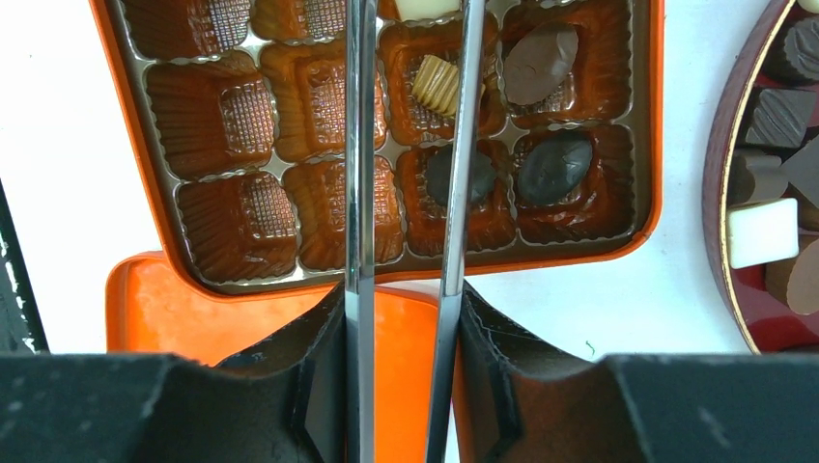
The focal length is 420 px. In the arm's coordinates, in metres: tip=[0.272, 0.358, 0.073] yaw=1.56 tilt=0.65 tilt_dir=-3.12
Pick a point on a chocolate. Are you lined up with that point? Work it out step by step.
Chocolate: at (538, 63)
Spot straight below the gripper: (403, 272)
Error right in the image ≈ 0.052 m
Error up in the image ≈ 0.078 m
Image right, in the arm's axes = (cos(yaw), sin(yaw)) = (cos(1.56), sin(1.56)) = (0.011, 1.000)
Image up, in the arm's axes = (-sin(yaw), cos(yaw)) = (-1.000, 0.011)
Move = error right × image right + error up × image up = 0.052 × (0.011, 1.000) + 0.078 × (-1.000, 0.011) = (-0.077, 0.053) m
New position = tip + move = (0.272, 0.358) + (-0.077, 0.053) = (0.195, 0.411) m
Distance to move = √((-0.077)² + 0.053²) = 0.093 m
Lined up (within 0.02 m)? 0.093 ≥ 0.02, so no
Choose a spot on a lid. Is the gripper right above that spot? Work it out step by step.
Lid: at (163, 317)
Spot straight below the gripper: (403, 272)
Error right in the image ≈ -0.133 m
Error up in the image ≈ -0.047 m
Image right, in the arm's axes = (cos(yaw), sin(yaw)) = (cos(1.56), sin(1.56)) = (0.011, 1.000)
Image up, in the arm's axes = (-sin(yaw), cos(yaw)) = (-1.000, 0.011)
Move = error right × image right + error up × image up = -0.133 × (0.011, 1.000) + (-0.047) × (-1.000, 0.011) = (0.046, -0.134) m
New position = tip + move = (0.272, 0.358) + (0.046, -0.134) = (0.318, 0.224) m
Distance to move = √(0.046² + (-0.134)²) = 0.142 m
Lined up (within 0.02 m)? 0.142 ≥ 0.02, so no
